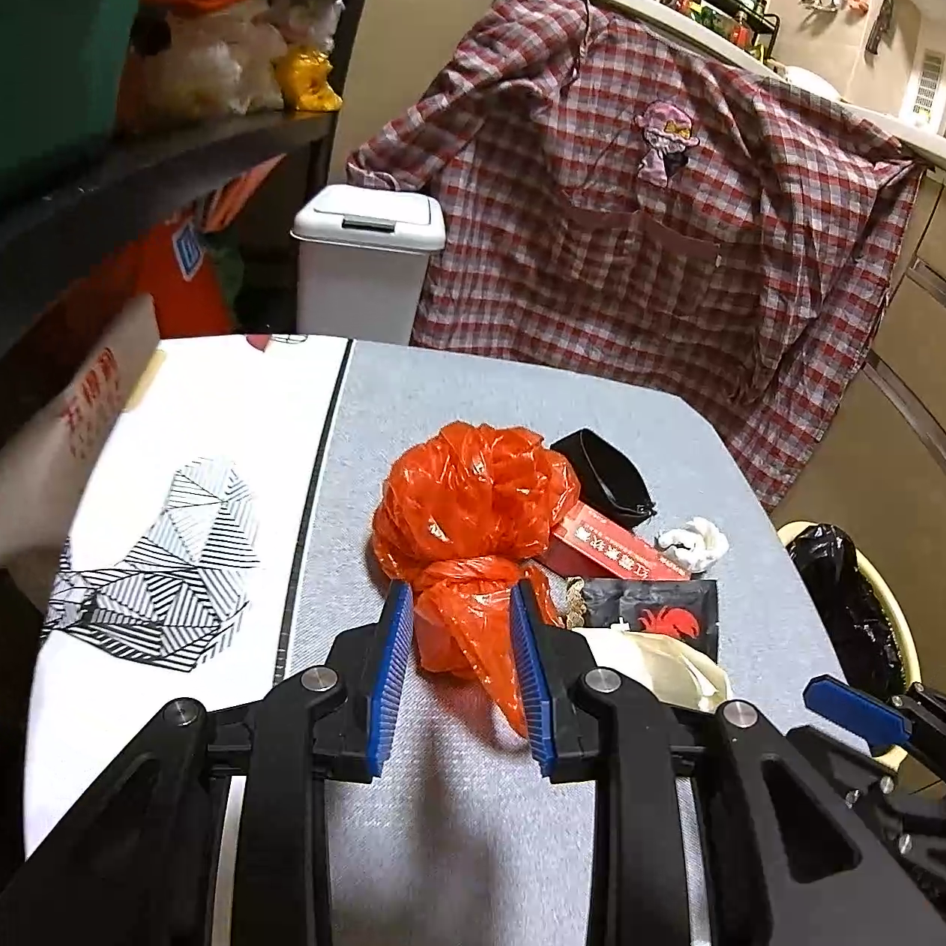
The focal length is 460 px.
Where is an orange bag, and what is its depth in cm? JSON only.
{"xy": [476, 498], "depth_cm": 17.8}
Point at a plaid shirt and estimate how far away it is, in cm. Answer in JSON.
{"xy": [663, 217], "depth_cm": 62.4}
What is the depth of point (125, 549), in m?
0.180
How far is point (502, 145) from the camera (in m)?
0.607
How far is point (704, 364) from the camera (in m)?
0.759
